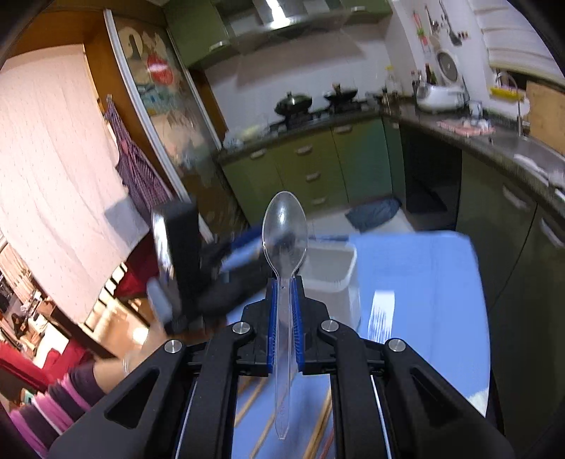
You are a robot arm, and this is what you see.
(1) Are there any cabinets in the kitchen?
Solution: Yes, there are cabinets in the kitchen.
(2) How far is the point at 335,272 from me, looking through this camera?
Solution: Depth: 0.9 ft.
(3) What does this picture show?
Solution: It shows a tilted view of a kitchen with green cabinets and a dark countertop, with a clear plastic spoon in front of a black gripper and a white container on a blue surface.
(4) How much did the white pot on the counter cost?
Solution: The photo can't tell us what it cost.
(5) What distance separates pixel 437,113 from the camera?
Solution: 2.9 ft, roughly.
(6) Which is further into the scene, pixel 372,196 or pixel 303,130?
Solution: Pixel 372,196 is the more distant one.
